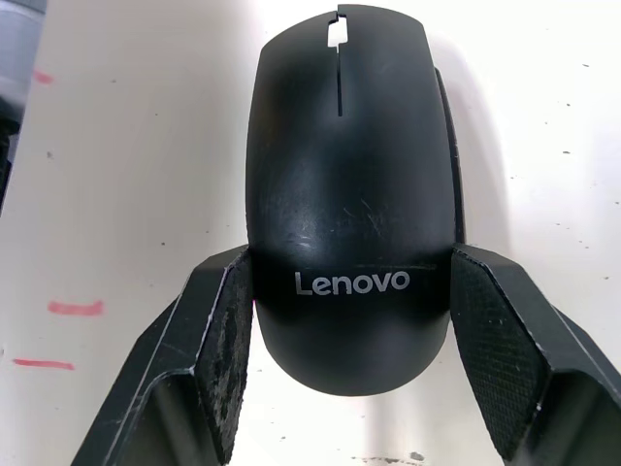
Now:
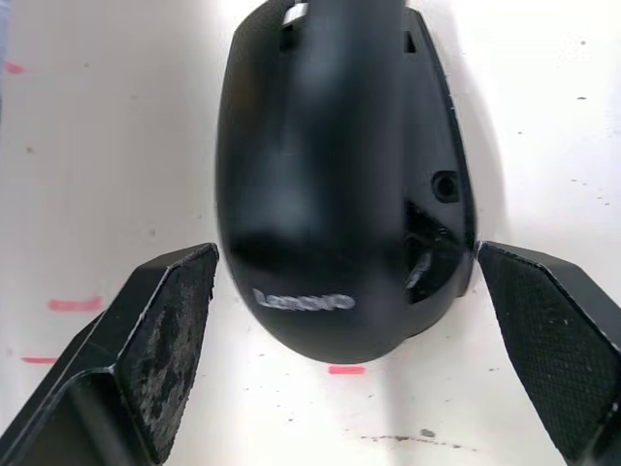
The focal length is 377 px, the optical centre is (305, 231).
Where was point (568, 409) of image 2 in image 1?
on the gripper
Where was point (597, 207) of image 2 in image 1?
[578, 250]
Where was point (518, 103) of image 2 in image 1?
[512, 152]
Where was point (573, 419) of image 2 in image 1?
on the gripper
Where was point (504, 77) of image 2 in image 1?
[500, 128]
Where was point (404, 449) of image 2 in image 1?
out of view
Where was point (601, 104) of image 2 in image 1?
[583, 159]
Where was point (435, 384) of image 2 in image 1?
[425, 408]
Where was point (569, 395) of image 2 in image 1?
on the gripper
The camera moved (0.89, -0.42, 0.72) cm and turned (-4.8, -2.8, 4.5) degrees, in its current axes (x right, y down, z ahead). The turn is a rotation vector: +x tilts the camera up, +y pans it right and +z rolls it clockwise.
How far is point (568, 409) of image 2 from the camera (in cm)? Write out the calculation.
Match in image 1: it moves with the camera, so can't triangulate
Depth by eye ≈ 6.6 cm
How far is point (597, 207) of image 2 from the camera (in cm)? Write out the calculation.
Match in image 1: (578, 250)
Lens distortion: too large to triangulate
Depth by eye ≈ 11.4 cm
